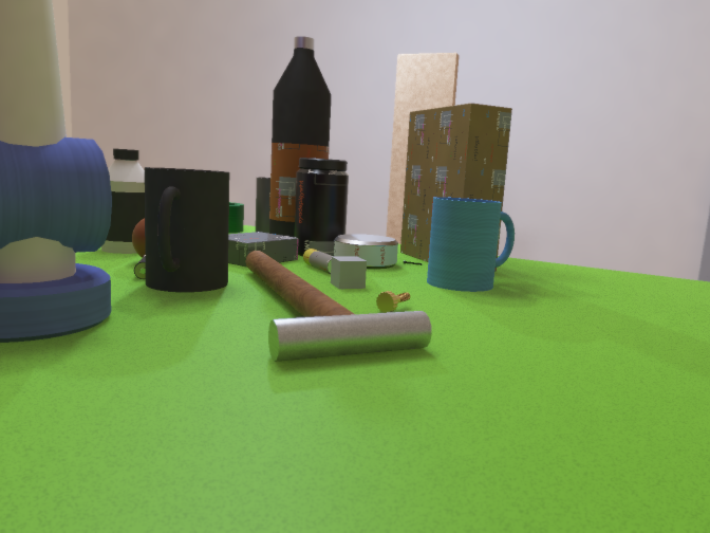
Which has the larger distance to the camera, the box at 261,242 or the bolt at 390,300?

the box

what is distance between the mug at 466,243 and the box at 261,242
No need to be exact.

approx. 25 centimetres

depth of the spot at pixel 390,223 relative to the spot at pixel 491,159, how much more
No need to be exact.

approx. 150 centimetres

How much further from the lens than the spot at pixel 409,243 is the spot at pixel 396,157? No need to be exact.

approx. 132 centimetres

